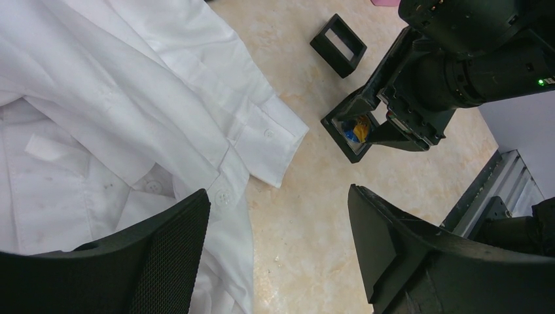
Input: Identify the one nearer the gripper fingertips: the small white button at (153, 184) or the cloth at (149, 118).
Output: the cloth
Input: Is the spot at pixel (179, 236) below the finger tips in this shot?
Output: yes
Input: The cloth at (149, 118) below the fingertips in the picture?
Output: no
